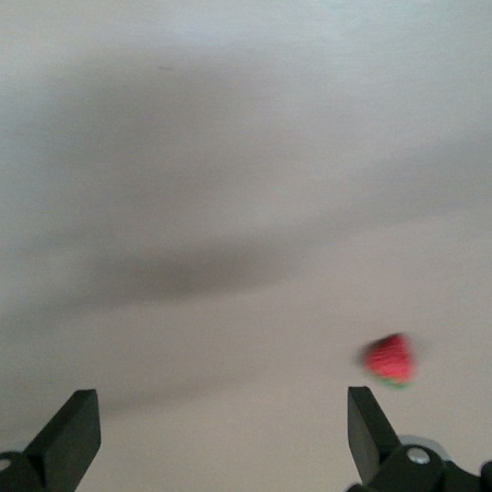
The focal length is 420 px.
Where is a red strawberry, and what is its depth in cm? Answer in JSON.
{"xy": [388, 358], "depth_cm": 31.5}
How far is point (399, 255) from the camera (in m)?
0.29
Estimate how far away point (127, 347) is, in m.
0.31
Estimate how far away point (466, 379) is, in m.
0.34
